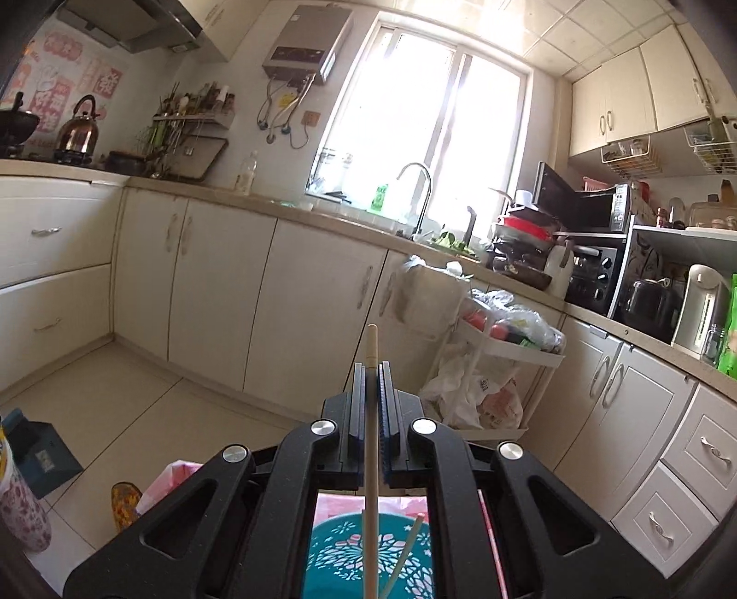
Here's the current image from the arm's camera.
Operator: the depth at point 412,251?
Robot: 88.6 centimetres
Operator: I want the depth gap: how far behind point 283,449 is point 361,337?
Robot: 88.5 centimetres
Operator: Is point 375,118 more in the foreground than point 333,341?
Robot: no
